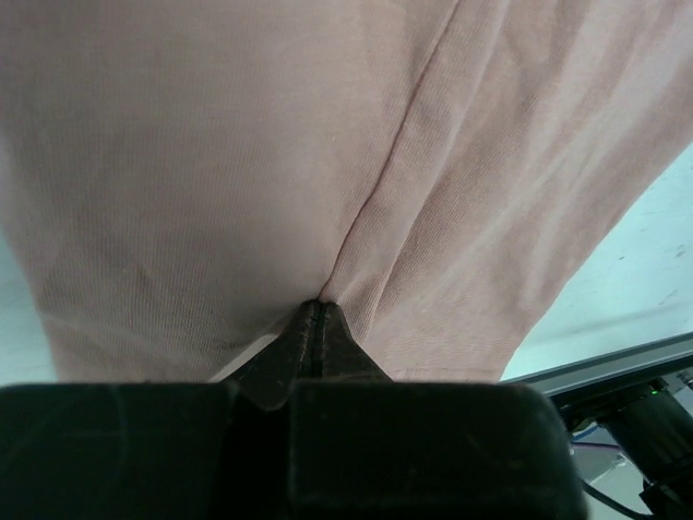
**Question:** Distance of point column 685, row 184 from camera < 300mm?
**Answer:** Yes

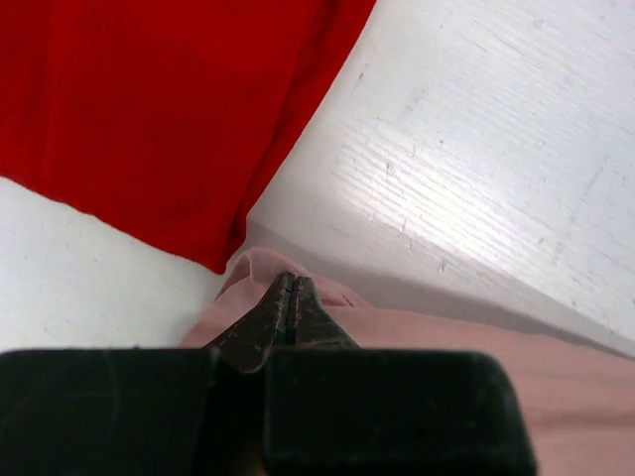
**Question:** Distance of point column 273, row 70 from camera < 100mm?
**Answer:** No

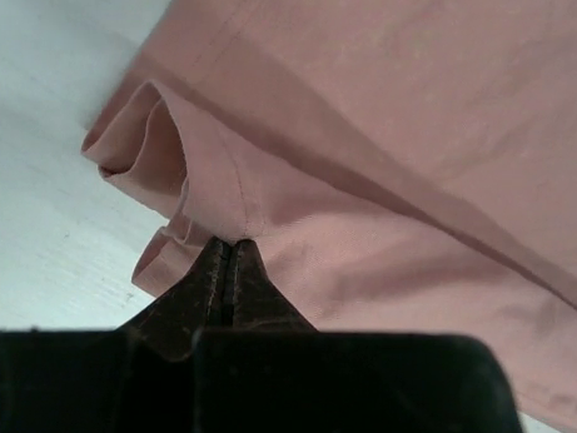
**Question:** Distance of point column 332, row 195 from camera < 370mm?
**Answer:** Yes

